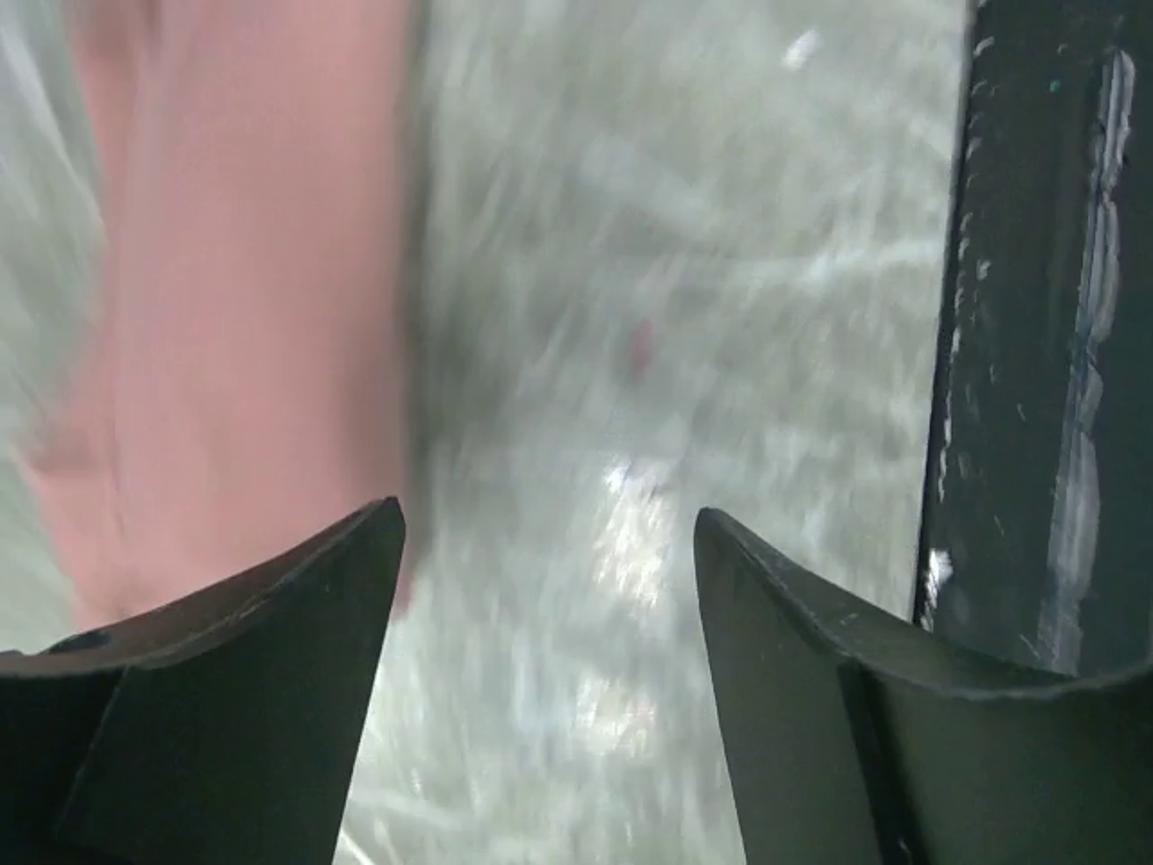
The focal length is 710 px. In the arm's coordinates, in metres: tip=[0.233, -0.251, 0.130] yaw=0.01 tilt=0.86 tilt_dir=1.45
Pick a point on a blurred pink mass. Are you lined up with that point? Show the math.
Blurred pink mass: pixel (235, 271)
Going straight down, the gripper lands at: (515, 473)
Offset right in the image ≈ -0.101 m
Offset up in the image ≈ 0.074 m
Image right, in the arm's axes = (cos(yaw), sin(yaw)) = (cos(0.01), sin(0.01)) = (1.000, 0.010)
Image up, in the arm's axes = (-sin(yaw), cos(yaw)) = (-0.010, 1.000)
Move = offset right × image right + offset up × image up = -0.101 × (1.000, 0.010) + 0.074 × (-0.010, 1.000) = (-0.102, 0.073) m
New position = tip + move = (0.233, -0.251) + (-0.102, 0.073) = (0.131, -0.178) m
Length of the move = √((-0.102)² + 0.073²) = 0.125 m
Lined up (within 0.02 m)? 0.125 ≥ 0.02, so no
